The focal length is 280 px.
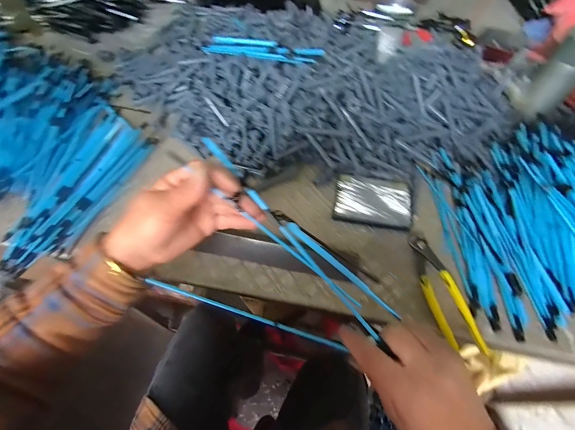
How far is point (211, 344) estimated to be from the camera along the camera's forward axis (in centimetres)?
55.8

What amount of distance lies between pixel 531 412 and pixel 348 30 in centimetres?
110.5

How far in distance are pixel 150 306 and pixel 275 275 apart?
0.691m

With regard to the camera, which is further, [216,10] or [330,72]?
[216,10]

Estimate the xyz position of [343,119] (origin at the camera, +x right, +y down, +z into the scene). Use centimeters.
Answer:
(10.7, -18.2, 53.4)

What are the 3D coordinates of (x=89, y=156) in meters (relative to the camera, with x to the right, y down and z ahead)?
(-0.331, -0.099, 0.471)

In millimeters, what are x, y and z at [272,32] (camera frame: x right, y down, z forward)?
(-33, -401, 615)

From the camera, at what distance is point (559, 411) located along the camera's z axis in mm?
651

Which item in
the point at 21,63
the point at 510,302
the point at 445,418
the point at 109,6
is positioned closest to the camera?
the point at 445,418

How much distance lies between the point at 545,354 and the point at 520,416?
63.8 cm

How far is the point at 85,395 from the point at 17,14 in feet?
3.565

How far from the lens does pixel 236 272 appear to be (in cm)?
41.0

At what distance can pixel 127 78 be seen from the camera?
0.649 m

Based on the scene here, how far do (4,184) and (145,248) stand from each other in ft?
1.262

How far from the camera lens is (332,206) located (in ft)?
1.557

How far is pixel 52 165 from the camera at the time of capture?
49.2cm

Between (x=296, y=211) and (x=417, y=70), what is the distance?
0.414m

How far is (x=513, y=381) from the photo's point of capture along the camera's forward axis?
0.761 metres

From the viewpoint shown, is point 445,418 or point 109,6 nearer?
point 445,418

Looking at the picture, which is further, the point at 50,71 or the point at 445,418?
the point at 50,71

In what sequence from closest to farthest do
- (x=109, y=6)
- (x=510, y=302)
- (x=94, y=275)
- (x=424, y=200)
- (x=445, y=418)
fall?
(x=445, y=418) → (x=94, y=275) → (x=510, y=302) → (x=424, y=200) → (x=109, y=6)

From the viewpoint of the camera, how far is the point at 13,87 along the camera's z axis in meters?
0.503

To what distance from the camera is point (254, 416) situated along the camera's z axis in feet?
3.011
